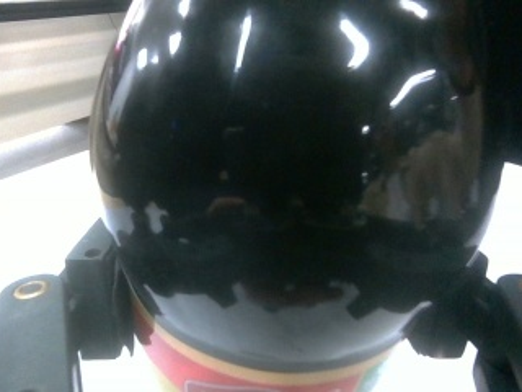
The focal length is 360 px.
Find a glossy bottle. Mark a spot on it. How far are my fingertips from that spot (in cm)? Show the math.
Where the fingertips would meet: at (255, 219), depth ≈ 11.4 cm
Glossy bottle: at (297, 159), depth ≈ 4.6 cm
Forward = object depth - fingertip depth = 4.6 - 11.4 = -6.8 cm
Right of the fingertips ≈ 0.0 cm
Down from the fingertips ≈ -1.2 cm
Distance = √(forward² + right² + down²) = √((-6.8)² + 0.0² + (-1.2)²) = 6.9 cm
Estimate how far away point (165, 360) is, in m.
0.077
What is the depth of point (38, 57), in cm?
131.5
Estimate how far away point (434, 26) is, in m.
0.045
